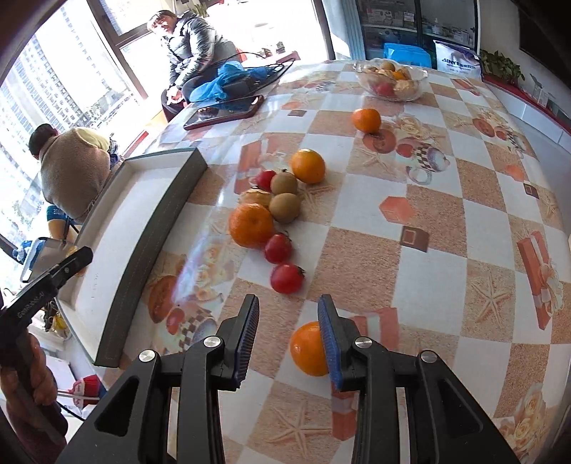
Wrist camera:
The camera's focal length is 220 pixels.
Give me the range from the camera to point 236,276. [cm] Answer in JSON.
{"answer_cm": 18.4}
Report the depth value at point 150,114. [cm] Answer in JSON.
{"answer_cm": 131.7}
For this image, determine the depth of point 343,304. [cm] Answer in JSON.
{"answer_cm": 15.3}
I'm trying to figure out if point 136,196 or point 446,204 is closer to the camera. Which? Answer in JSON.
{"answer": "point 446,204"}
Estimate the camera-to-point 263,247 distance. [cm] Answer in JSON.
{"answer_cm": 18.2}
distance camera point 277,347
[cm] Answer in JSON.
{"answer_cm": 14.9}
